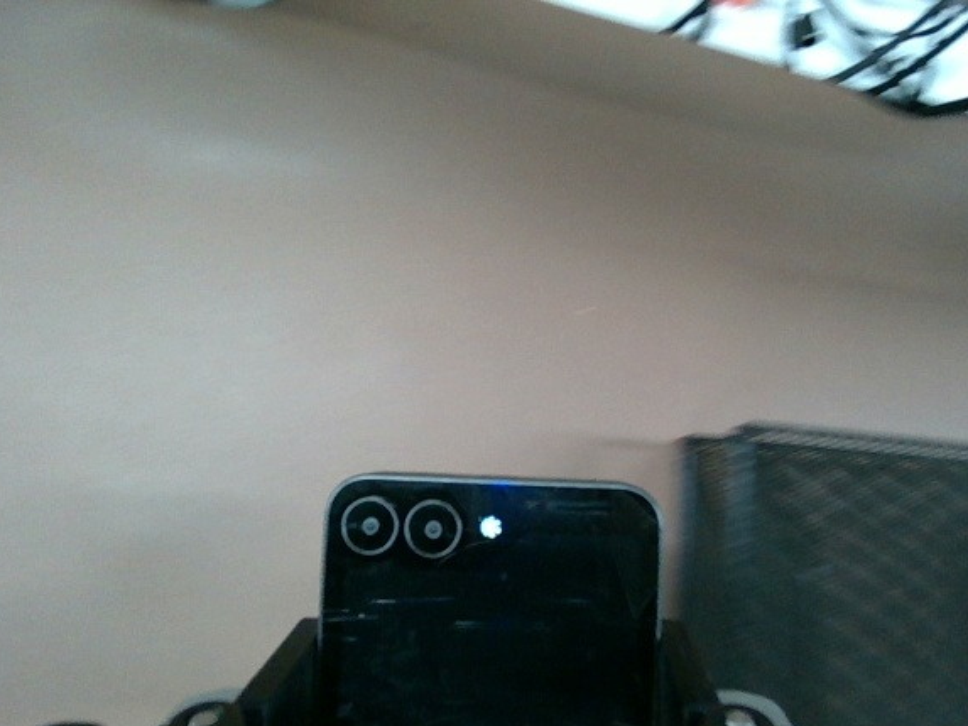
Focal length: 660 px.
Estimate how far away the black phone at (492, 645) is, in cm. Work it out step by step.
True size ≈ 7.0 cm
Opposite edges: (319, 641), (654, 649)
Size in pixels = √((654 − 319)² + (649 − 641)²) = 335 px
Depth = focal length × true size / size in pixels = 660 × 7.0 / 335 = 13.8 cm
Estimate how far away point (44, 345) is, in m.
0.293
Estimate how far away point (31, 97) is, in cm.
30.5
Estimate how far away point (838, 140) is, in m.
0.371
